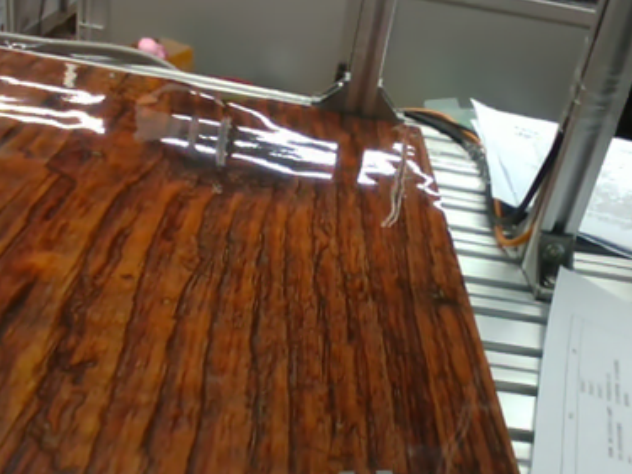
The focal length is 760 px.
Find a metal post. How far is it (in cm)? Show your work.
Location: (600, 68)
Edge pixels: (561, 122), (610, 139)
Span in pixels = sqrt((610 - 561)^2 + (139 - 122)^2) = 52 px
Actual span ≈ 3.5 cm
Depth = focal length * actual span / span in pixels = 760 * 3.5 / 52 = 51.2 cm
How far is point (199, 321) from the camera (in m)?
0.43
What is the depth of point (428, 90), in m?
2.12
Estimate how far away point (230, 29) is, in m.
2.08
